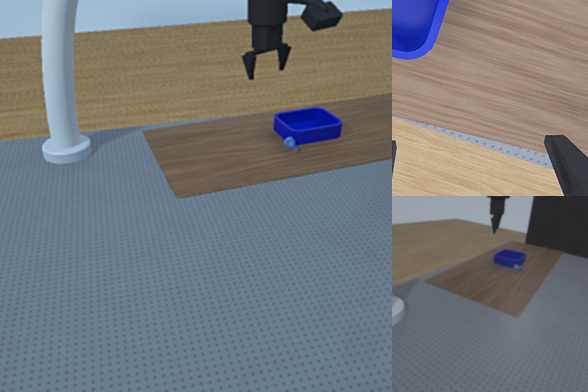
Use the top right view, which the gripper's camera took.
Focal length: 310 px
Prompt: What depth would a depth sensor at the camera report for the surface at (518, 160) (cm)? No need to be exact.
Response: 143 cm

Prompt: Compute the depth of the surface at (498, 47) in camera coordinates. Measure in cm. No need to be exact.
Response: 25 cm

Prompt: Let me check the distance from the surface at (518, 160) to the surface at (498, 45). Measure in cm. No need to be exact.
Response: 122 cm

